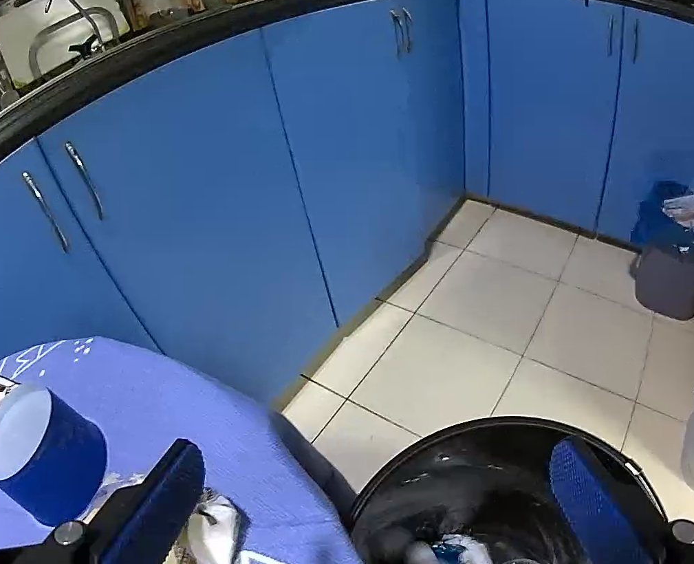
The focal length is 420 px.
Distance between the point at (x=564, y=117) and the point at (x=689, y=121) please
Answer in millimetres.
361

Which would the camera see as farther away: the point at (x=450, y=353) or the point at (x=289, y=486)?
point at (x=450, y=353)

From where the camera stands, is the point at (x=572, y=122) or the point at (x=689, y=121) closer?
point at (x=689, y=121)

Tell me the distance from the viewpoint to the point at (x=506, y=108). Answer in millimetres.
1110

